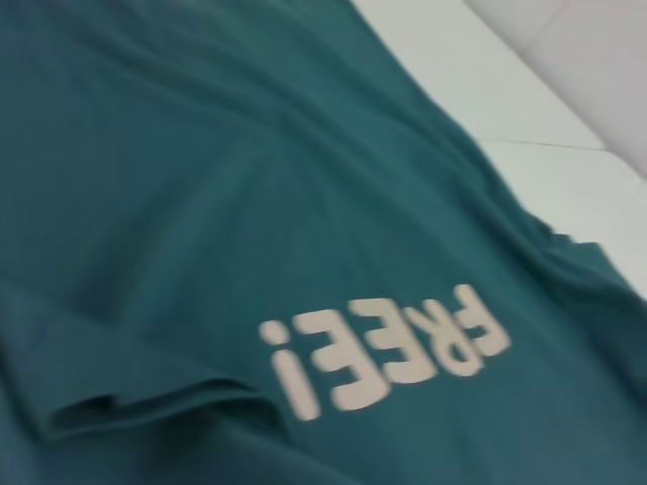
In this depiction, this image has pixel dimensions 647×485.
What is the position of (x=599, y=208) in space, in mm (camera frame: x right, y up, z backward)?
(293, 39, -644)

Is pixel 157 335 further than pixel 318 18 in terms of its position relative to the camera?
No

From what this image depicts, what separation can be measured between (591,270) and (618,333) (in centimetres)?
4.8

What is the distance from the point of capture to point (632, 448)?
0.37m

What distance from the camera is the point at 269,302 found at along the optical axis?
0.30 m

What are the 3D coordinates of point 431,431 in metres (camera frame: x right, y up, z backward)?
(0.055, -0.089, -0.298)

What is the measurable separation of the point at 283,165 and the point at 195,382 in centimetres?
18.3

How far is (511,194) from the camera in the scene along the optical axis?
0.52 meters

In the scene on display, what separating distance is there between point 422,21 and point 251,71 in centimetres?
40.7

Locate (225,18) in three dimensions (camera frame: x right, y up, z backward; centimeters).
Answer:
(-7.2, 18.1, -49.1)

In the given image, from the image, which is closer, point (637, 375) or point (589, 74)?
point (637, 375)

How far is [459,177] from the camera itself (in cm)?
49.7

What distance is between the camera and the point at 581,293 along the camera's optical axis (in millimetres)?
443

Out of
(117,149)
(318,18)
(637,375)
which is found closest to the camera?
(117,149)

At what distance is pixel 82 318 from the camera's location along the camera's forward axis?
24.0cm

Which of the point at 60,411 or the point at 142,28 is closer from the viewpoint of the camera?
the point at 60,411

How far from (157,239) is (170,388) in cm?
8.0

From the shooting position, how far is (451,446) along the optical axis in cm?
29.8

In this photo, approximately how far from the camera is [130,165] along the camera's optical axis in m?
0.32

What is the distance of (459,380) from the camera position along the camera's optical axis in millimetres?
335

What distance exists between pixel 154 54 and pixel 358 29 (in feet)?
0.93

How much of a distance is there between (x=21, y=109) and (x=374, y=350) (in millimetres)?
215

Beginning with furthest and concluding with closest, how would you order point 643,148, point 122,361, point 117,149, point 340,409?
point 643,148
point 117,149
point 340,409
point 122,361
